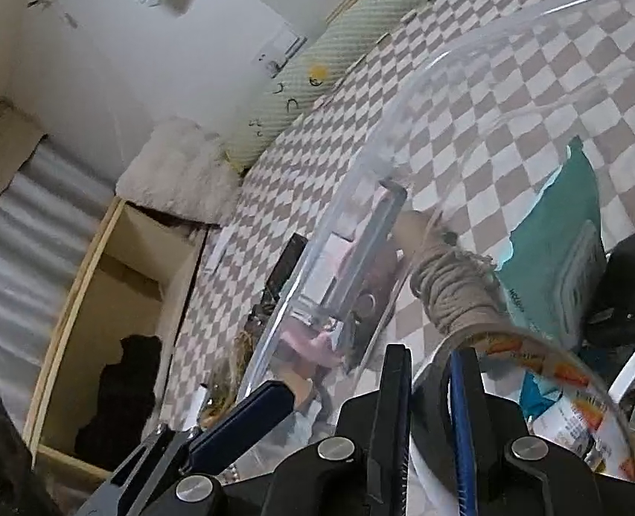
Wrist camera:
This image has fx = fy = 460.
distance camera pixel <397, 506> -> Roughly 6.9 cm
closest to cam between pixel <256, 190> and pixel <554, 470>? -> Pixel <554, 470>
Which is nearer to the camera, would you say: pixel <426, 508> or pixel <261, 322>? -> Pixel <426, 508>
Need depth of pixel <112, 158> from the camera. -> Roughly 152.8 cm
i need the depth for pixel <155, 354> -> Roughly 109.6 cm
